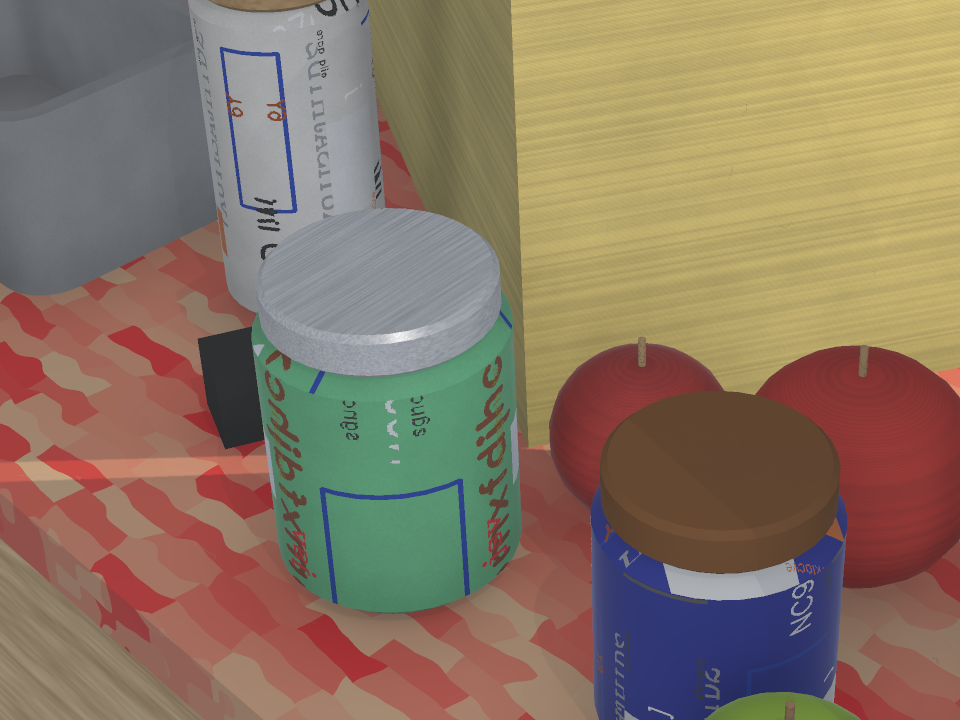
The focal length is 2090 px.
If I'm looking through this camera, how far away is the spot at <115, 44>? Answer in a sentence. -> The estimated depth of the spot at <115, 44> from the camera is 90.2 centimetres.
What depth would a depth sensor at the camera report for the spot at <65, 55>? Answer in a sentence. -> The depth of the spot at <65, 55> is 94.1 centimetres.
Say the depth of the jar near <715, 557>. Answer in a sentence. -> The jar near <715, 557> lies at roughly 54.9 centimetres from the camera.
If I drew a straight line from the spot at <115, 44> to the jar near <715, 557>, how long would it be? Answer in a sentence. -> The 3D distance between the spot at <115, 44> and the jar near <715, 557> comes to 45.6 centimetres.
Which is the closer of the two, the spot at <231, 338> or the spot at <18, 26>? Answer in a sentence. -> Comparing how far the spot at <231, 338> and the spot at <18, 26> are from the camera, the nearer is the spot at <231, 338>.
